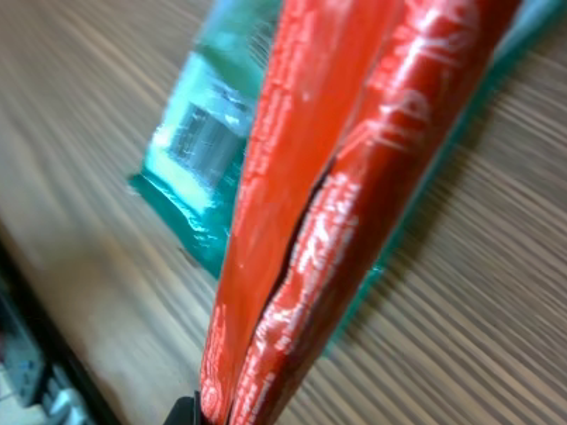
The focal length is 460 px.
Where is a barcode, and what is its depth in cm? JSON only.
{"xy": [203, 148], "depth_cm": 22.0}
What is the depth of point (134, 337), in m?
0.305
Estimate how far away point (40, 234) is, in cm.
37.2
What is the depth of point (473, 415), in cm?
16.9
